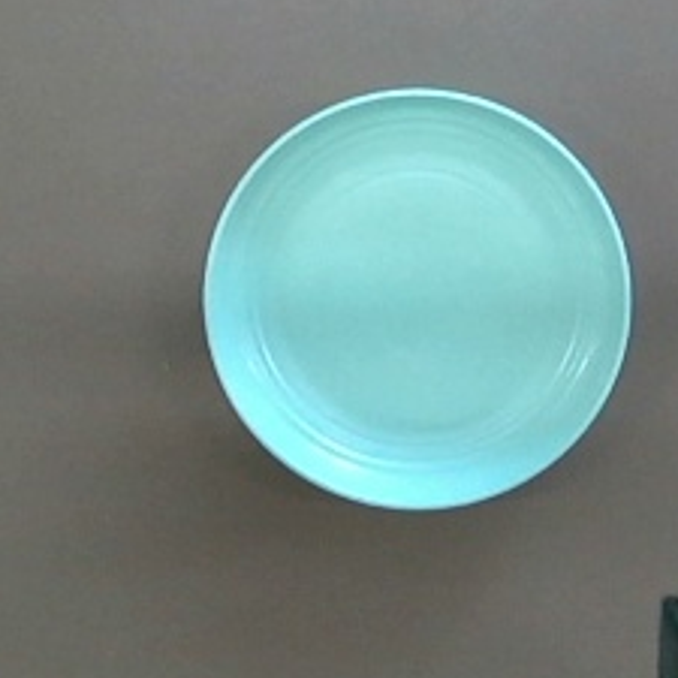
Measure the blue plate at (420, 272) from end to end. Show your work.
Physical span ≈ 19.6 cm
Opposite edges: (206, 299), (628, 299)
Span in pixels = 628 − 206 = 422 px
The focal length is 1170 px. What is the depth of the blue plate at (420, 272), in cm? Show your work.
Depth = focal length × physical span / span in pixels = 1170 × 19.6 / 422 = 54.3 cm
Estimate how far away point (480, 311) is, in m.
0.56
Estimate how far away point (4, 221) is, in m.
0.56
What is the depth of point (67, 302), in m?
0.57
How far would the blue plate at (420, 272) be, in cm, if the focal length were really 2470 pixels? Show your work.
Depth = focal length × physical span / span in pixels = 2470 × 19.6 / 422 = 114.7 cm
